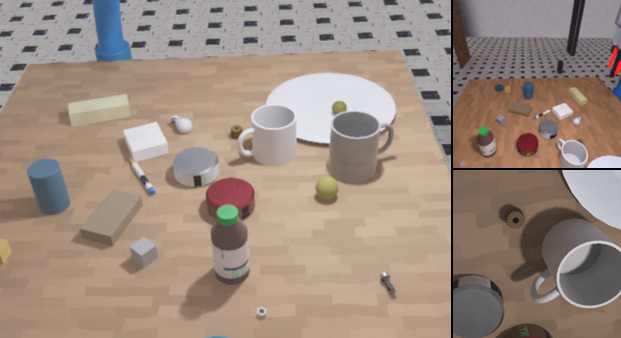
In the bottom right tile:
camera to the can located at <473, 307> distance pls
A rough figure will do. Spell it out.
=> Four hundred twenty-seven millimetres
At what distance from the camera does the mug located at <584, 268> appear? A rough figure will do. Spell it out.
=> Four hundred sixty-nine millimetres
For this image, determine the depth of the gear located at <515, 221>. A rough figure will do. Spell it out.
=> Four hundred fifteen millimetres
